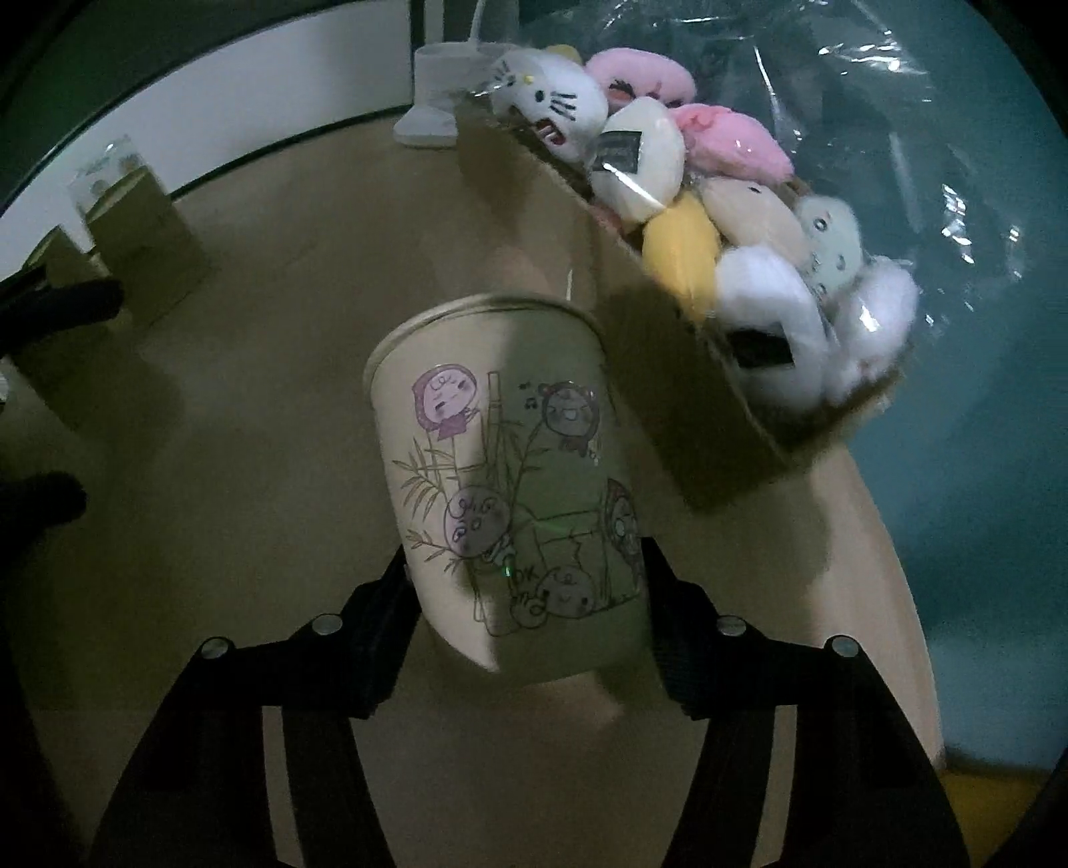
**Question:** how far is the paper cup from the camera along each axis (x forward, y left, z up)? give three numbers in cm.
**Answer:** [8.0, 0.4, -0.6]

